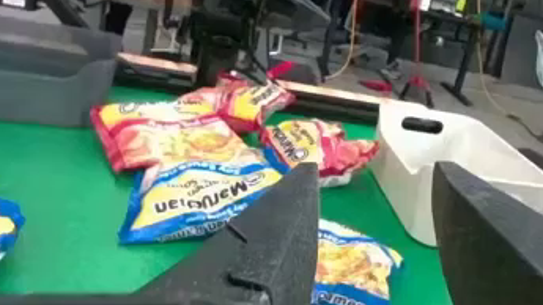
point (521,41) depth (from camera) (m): 4.93
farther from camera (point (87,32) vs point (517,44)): point (517,44)
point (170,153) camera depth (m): 0.52
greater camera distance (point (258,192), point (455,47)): point (455,47)
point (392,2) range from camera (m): 4.14
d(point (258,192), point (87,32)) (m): 0.35
